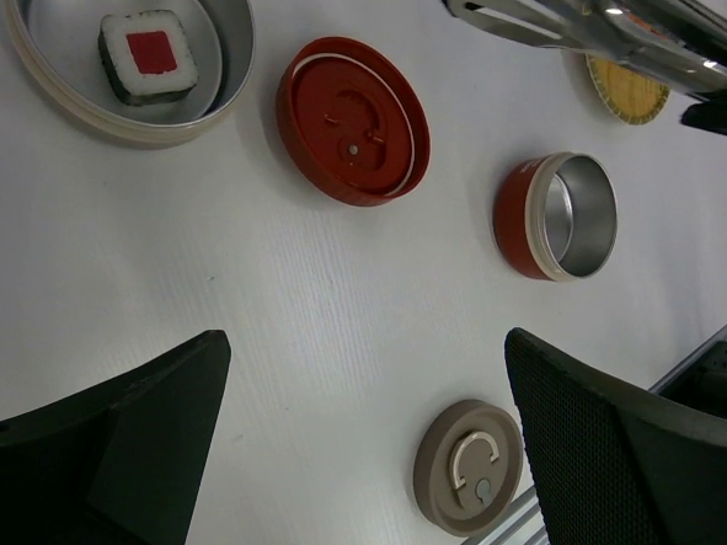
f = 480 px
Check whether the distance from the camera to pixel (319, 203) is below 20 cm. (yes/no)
No
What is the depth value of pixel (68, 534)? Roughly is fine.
7 cm from the camera.
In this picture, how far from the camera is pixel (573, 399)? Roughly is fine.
I'd estimate 10 cm.
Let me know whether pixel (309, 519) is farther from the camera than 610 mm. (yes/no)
No
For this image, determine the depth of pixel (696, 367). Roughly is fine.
65 cm, roughly.
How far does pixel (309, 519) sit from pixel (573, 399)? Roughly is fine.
It comes to 30 cm.
